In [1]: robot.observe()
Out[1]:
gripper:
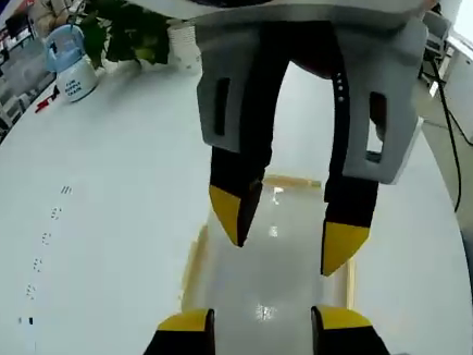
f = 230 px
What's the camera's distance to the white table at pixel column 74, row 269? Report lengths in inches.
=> 8.5 inches
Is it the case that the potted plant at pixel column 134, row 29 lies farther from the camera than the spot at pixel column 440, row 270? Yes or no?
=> yes
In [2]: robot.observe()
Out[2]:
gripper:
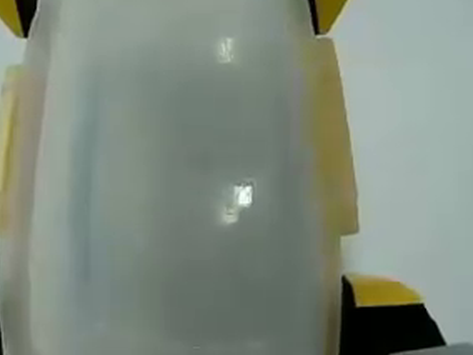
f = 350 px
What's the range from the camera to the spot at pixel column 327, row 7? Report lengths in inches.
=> 4.0 inches
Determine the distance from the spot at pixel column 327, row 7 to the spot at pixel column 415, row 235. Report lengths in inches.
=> 4.9 inches
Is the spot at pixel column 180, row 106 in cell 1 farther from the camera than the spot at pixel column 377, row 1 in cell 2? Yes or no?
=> yes
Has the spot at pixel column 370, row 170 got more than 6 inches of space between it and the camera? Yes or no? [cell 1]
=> no
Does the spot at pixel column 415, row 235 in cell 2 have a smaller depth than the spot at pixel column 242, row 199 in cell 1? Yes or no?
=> no
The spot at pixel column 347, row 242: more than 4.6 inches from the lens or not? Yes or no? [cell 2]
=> yes
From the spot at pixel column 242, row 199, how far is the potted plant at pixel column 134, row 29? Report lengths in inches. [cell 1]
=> 16.9 inches
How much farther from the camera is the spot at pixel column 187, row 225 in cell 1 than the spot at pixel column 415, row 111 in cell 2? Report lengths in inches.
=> 2.6 inches
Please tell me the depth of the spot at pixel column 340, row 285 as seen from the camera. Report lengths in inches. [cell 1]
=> 7.6 inches
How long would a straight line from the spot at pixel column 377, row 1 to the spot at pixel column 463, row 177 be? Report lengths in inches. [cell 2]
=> 4.7 inches
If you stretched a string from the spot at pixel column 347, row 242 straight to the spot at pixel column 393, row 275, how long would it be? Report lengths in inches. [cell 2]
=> 1.3 inches
